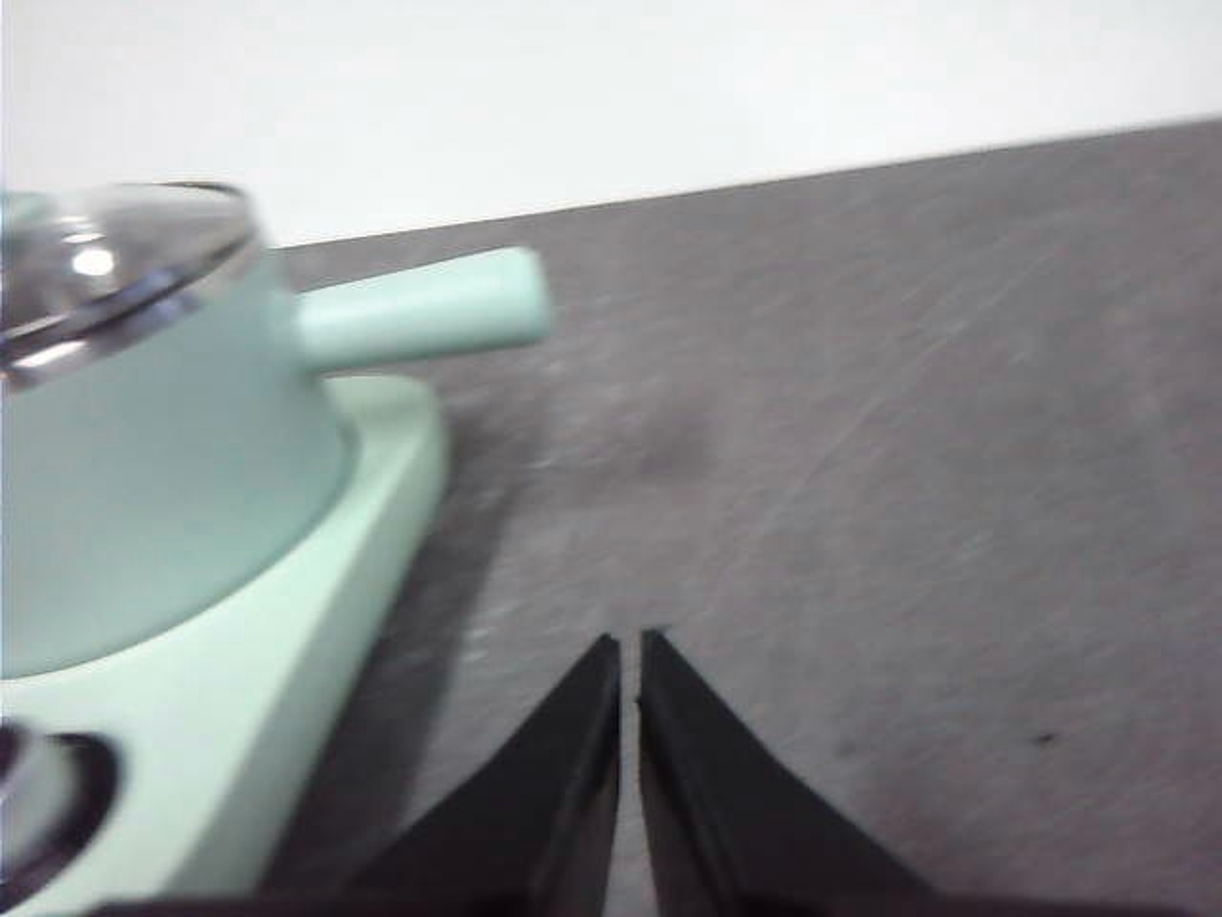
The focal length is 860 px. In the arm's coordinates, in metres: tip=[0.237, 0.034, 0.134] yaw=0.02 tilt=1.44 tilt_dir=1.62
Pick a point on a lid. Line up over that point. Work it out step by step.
Lid: at (90, 256)
Where the gripper would land: below the picture
Gap right in the picture ≈ -0.159 m
Gap up in the picture ≈ 0.169 m
Picture right, in the arm's axes = (cos(yaw), sin(yaw)) = (cos(0.02), sin(0.02)) = (1.000, 0.020)
Picture up, in the arm's axes = (-sin(yaw), cos(yaw)) = (-0.020, 1.000)
Move = gap right × picture right + gap up × picture up = -0.159 × (1.000, 0.020) + 0.169 × (-0.020, 1.000) = (-0.162, 0.166) m
Goal = tip + move = (0.237, 0.034) + (-0.162, 0.166) = (0.075, 0.200) m
Distance to move = √((-0.162)² + 0.166²) = 0.232 m
Lined up before the move (within 0.02 m)? 0.232 ≥ 0.02, so no
